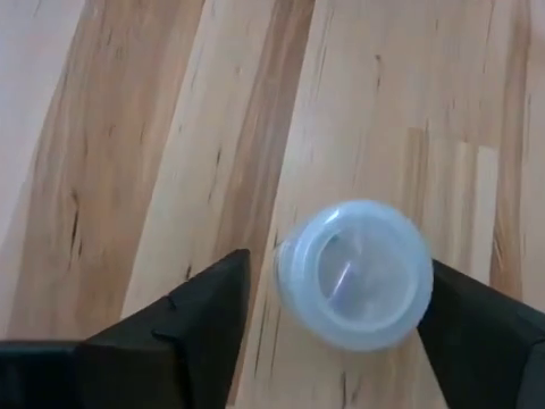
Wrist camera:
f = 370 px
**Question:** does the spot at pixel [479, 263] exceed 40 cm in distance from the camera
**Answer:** no

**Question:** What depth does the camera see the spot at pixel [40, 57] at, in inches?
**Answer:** 5.9 in

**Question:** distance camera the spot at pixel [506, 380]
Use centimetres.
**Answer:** 6.0 cm

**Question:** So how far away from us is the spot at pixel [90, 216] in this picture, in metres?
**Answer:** 0.140 m

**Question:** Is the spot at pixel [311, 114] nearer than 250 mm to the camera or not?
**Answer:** yes

